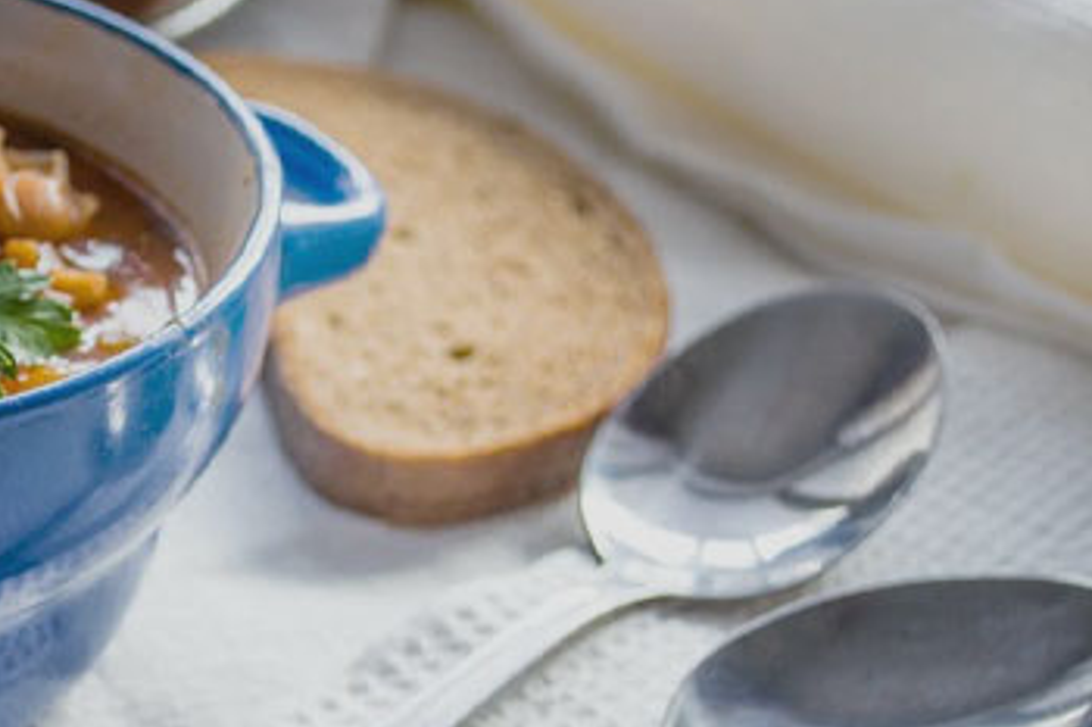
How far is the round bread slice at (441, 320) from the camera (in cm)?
59.6
